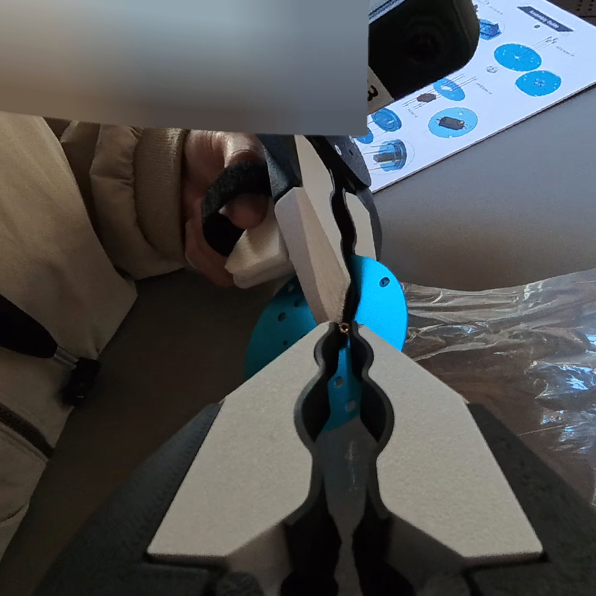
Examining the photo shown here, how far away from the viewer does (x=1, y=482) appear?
230 mm

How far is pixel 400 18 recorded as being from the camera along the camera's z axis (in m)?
0.210

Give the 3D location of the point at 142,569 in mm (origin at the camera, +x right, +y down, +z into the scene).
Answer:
(-24, 42, 59)

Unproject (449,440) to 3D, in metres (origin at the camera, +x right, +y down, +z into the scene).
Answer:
(0.032, 0.031, 0.077)

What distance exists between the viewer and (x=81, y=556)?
0.203 ft

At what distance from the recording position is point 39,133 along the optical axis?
297mm

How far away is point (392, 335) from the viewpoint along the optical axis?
0.467 feet

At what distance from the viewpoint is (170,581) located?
56mm

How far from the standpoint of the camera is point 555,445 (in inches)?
6.95

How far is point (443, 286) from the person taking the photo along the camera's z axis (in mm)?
257

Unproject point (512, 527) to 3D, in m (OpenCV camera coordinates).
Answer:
(0.036, 0.039, 0.057)

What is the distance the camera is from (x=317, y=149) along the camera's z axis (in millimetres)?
215
